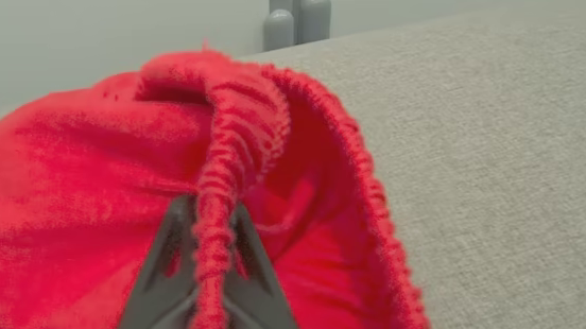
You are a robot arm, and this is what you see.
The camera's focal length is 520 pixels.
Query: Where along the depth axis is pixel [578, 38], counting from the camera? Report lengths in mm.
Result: 358 millimetres
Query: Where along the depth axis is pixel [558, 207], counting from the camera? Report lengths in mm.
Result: 248 millimetres
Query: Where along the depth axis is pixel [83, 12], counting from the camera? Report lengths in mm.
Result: 551 millimetres
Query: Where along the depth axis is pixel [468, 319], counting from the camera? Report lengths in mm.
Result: 205 millimetres
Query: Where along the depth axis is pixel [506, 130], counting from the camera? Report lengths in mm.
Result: 284 millimetres
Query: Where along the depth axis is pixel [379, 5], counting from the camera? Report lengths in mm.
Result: 688 millimetres
